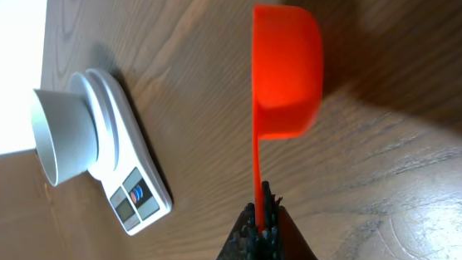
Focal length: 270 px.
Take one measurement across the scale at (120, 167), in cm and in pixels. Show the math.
True size: about 21.0 cm
Opposite edges: (66, 92), (129, 234)
Apparent size = sqrt((129 - 66)^2 + (234 - 92)^2) = 155 px
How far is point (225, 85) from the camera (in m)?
0.209
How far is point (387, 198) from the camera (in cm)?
14.1
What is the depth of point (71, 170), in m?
0.309
